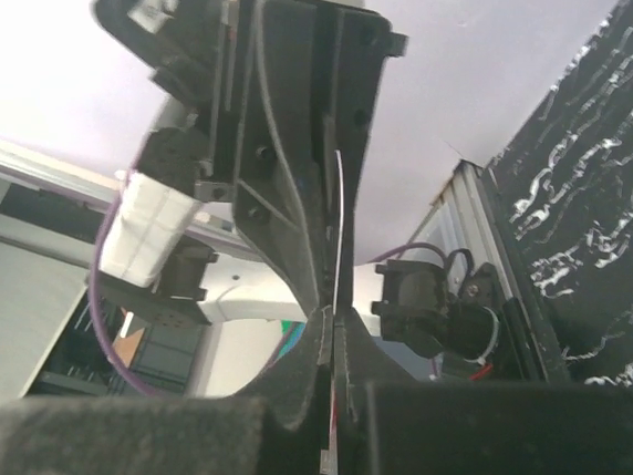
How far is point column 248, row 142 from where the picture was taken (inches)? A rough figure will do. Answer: 8 inches.
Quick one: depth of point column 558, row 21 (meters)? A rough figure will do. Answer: 0.61 meters.
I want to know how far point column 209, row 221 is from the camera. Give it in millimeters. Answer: 768 millimeters.
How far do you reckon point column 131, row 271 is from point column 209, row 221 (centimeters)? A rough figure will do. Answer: 31 centimeters.
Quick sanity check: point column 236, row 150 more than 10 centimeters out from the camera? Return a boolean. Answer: True
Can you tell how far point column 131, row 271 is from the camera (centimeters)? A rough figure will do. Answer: 47 centimeters.
